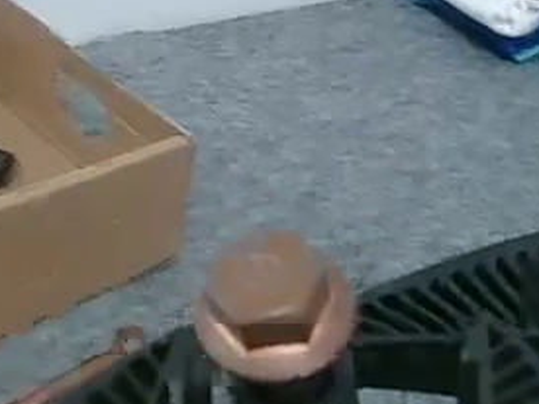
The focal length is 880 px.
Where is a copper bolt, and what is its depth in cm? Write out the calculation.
Pixel: (275, 316)
Endpoints: (210, 276), (345, 344)
Apparent span = √((345 - 210)² + (344 - 276)²) = 151 px
Actual span ≈ 2.0 cm
Distance = focal length × actual span / apparent span = 880 × 2.0 / 151 = 11.7 cm
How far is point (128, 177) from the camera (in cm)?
36.2
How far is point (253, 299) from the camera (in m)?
0.117
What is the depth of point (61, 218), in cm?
34.9
